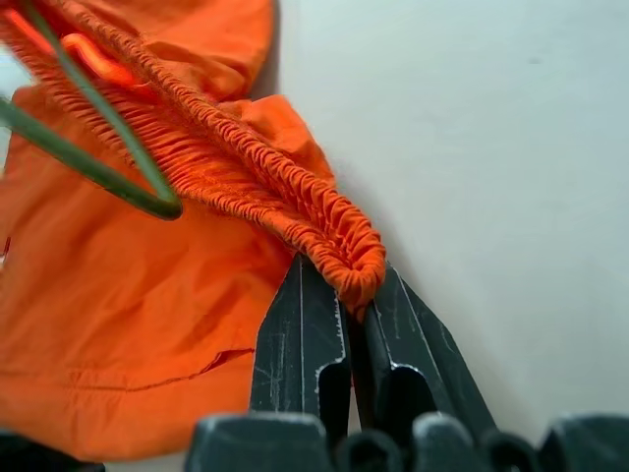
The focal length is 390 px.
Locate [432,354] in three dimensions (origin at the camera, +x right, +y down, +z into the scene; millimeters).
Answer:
(20, 19, 62)

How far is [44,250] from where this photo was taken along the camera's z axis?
0.19 metres

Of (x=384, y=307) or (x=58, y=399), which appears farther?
(x=58, y=399)

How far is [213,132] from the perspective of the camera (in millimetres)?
99

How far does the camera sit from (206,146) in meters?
0.11

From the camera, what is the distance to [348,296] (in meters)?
0.07

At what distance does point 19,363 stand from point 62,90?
5.00 inches

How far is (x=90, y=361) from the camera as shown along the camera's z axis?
0.16 metres

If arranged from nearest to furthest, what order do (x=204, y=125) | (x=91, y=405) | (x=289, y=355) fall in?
(x=289, y=355) < (x=204, y=125) < (x=91, y=405)

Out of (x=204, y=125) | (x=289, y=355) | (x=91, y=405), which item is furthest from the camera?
(x=91, y=405)

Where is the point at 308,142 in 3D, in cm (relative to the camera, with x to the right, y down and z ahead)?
(0.0, -2.8, 11.6)

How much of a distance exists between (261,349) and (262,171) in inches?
1.69

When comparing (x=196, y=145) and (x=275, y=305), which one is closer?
(x=275, y=305)

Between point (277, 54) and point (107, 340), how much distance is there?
16.9 cm

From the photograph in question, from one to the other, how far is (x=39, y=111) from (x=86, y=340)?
12.2cm

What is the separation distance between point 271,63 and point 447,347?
19.3 cm

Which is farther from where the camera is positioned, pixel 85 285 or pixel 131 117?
pixel 85 285

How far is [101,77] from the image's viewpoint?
0.424 feet

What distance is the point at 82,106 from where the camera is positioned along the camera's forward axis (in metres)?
0.13

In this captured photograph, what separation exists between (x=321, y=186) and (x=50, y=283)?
0.543ft

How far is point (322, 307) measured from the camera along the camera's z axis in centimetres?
6.7

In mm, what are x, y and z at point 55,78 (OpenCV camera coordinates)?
(-89, -55, 134)

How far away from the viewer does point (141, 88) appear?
12.4cm
